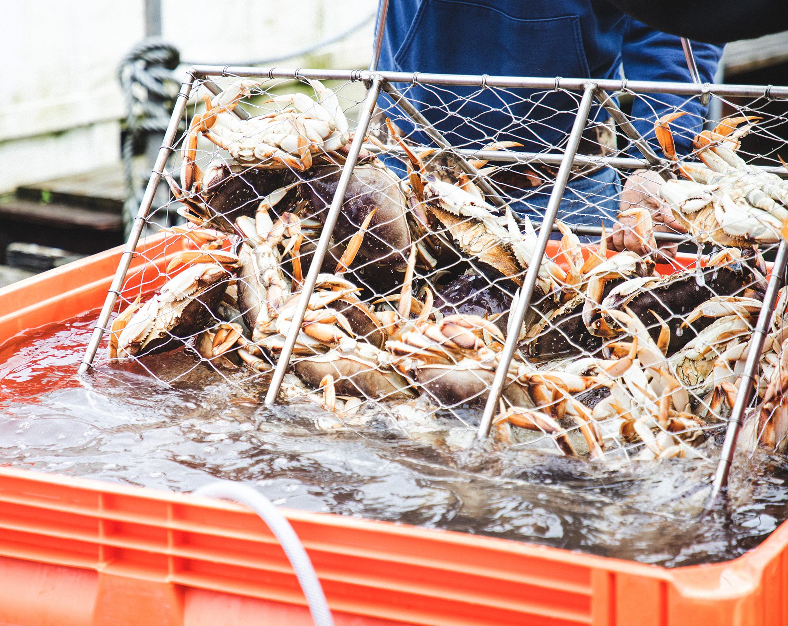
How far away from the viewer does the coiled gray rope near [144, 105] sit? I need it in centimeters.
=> Around 206.7 cm.
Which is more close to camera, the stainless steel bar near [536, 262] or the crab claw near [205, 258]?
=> The stainless steel bar is closer.
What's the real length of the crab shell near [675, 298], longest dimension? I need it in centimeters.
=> I make the crab shell near [675, 298] about 17.0 cm.
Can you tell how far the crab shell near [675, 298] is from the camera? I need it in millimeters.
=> It's 1114 mm away.
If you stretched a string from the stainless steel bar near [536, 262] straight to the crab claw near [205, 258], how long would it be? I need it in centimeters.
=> 38.1 cm or so.
